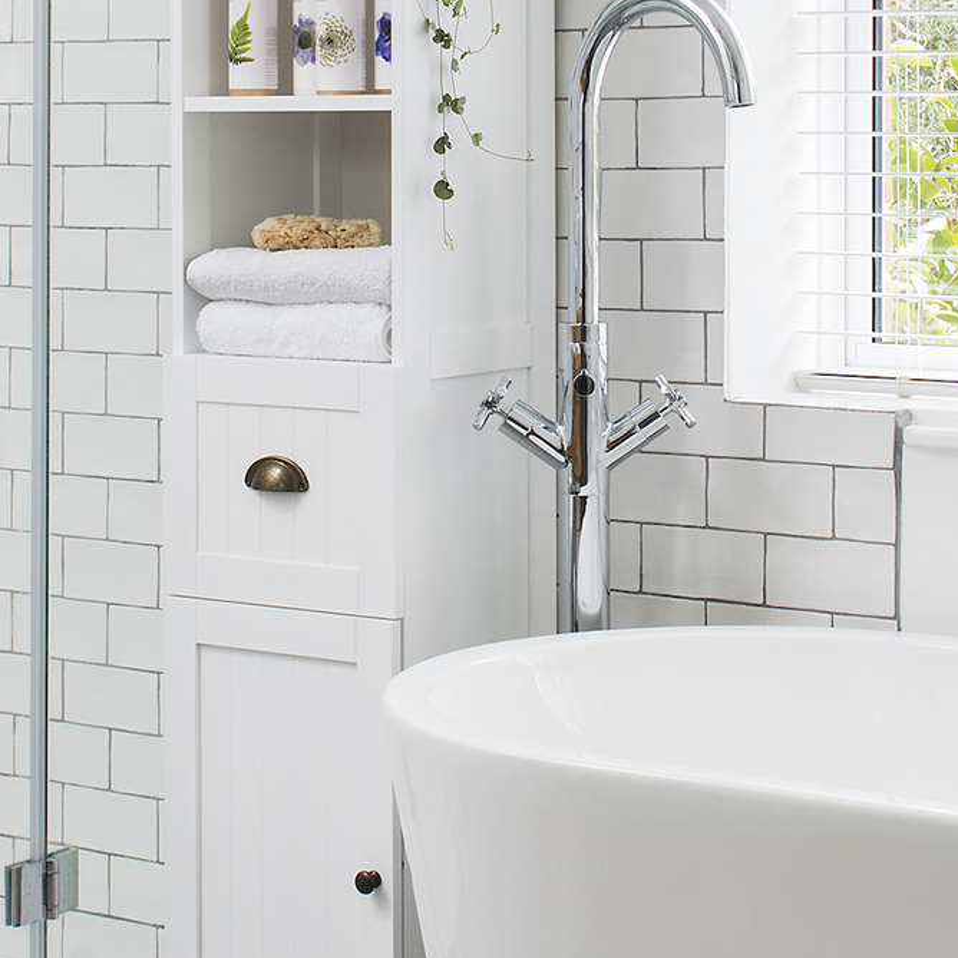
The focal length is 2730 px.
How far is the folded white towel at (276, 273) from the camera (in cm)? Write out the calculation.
Opposite edges: (185, 276), (390, 276)
Actual size ≈ 26.0 cm
Size in the image = 390 − 185 = 205 px
Depth = focal length × actual size / size in the image = 2730 × 26.0 / 205 = 346.2 cm
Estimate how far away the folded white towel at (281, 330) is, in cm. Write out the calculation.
Opposite edges: (196, 329), (388, 333)
Actual size ≈ 24.3 cm
Size in the image = √((388 − 196)² + (333 − 329)²) = 192 px
Depth = focal length × actual size / size in the image = 2730 × 24.3 / 192 = 345.5 cm
